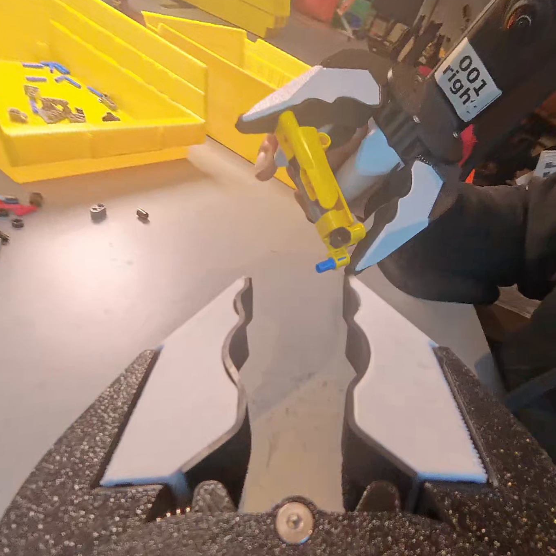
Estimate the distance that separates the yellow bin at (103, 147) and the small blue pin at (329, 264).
11.1 inches
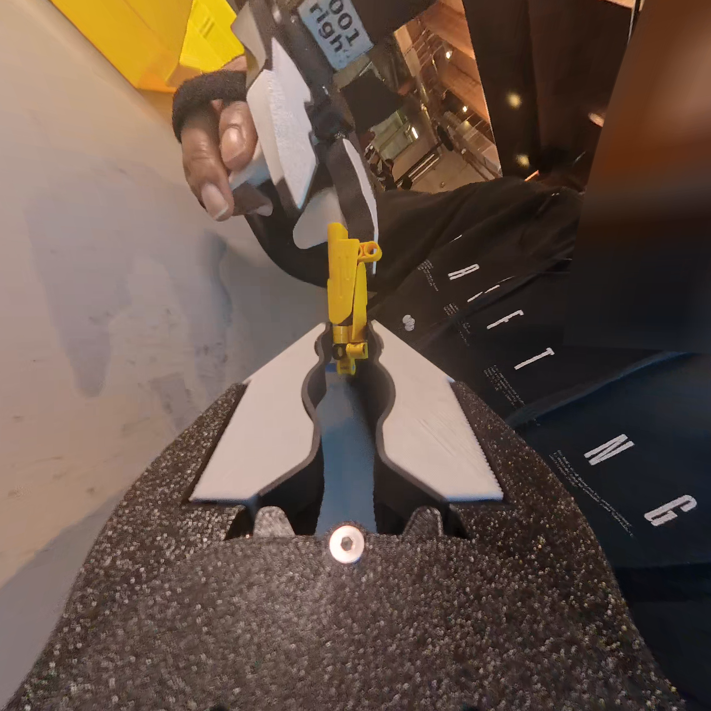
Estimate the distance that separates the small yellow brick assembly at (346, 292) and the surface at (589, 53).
181.7 inches
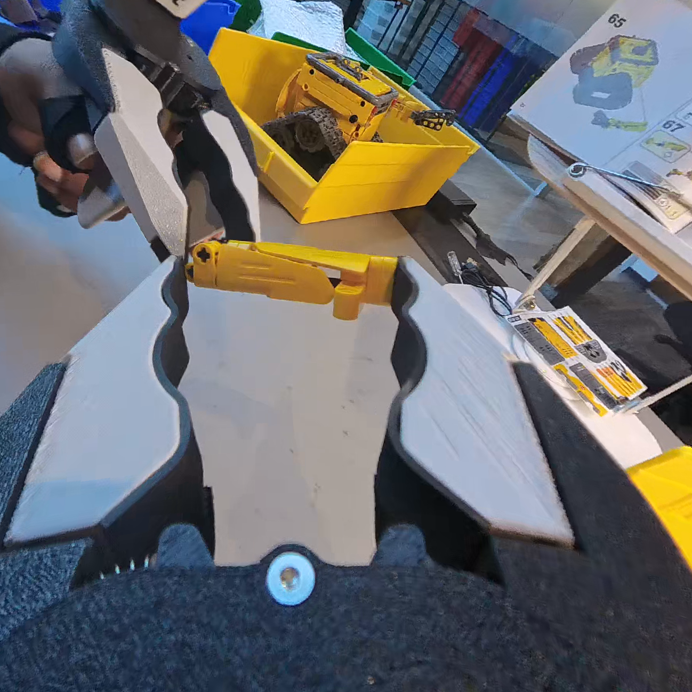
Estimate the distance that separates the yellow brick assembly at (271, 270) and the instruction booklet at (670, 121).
14.6 inches
